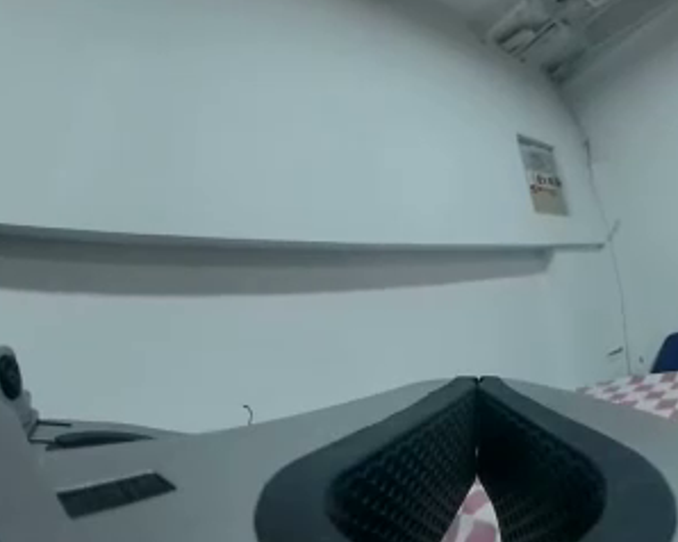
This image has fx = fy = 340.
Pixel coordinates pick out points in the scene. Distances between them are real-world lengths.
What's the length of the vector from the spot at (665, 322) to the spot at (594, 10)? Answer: Around 206.8 cm, point to point.
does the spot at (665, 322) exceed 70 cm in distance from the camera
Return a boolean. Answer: true
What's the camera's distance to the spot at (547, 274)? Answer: That's 159.8 cm.
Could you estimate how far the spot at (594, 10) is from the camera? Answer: Roughly 130.5 cm from the viewpoint.
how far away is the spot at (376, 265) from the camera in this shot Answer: Roughly 128.5 cm.
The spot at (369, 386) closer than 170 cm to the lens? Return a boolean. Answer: true
